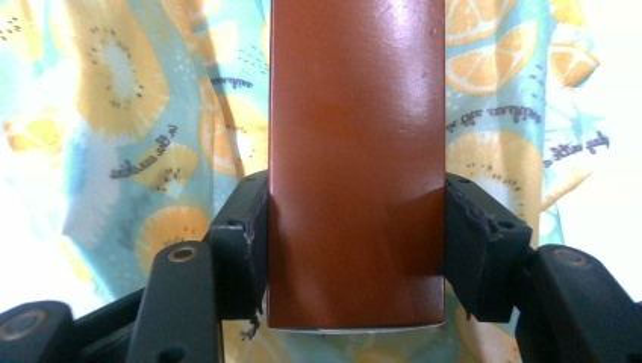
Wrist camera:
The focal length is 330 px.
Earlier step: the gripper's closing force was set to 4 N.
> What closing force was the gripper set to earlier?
The closing force was set to 4 N.
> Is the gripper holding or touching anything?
Its black fingers are against both sides of a glossy reddish-brown box-like object.
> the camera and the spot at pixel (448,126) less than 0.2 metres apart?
Yes.
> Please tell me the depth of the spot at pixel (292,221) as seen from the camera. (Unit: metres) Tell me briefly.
It's 0.09 metres away.
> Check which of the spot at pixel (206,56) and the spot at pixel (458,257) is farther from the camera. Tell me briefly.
the spot at pixel (206,56)
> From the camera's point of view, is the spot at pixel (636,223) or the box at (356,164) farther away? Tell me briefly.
The spot at pixel (636,223) is the more distant one.
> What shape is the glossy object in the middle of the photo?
A long rectangle
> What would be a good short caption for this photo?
Gripper around a glossy brown box
